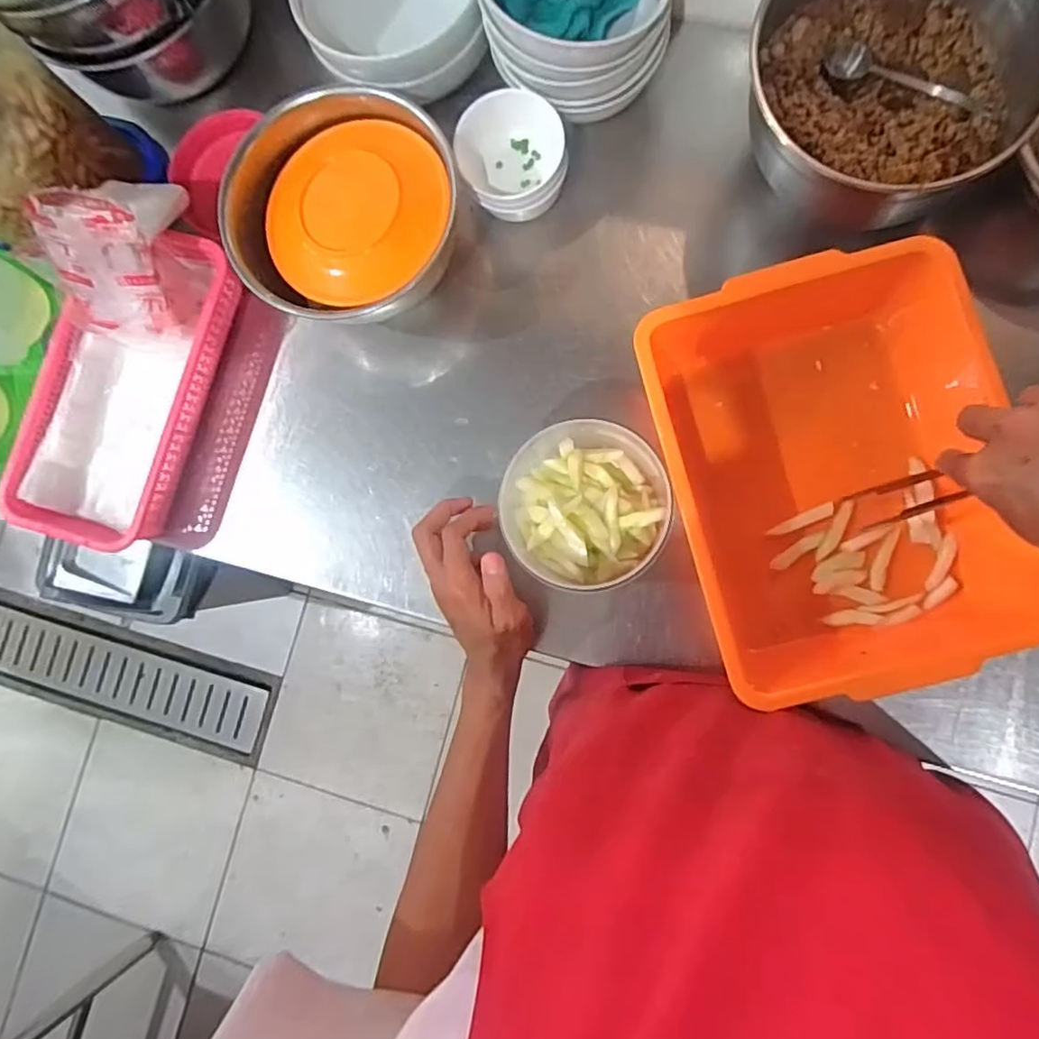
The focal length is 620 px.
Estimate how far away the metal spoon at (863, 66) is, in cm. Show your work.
Edge pixels: (822, 67), (975, 100)
True size across the view ≈ 12.6 cm
Apparent size = √((975 - 822)² + (100 - 67)²) = 157 px
Distance = focal length · true size / apparent size = 620 · 12.6 / 157 = 49.8 cm
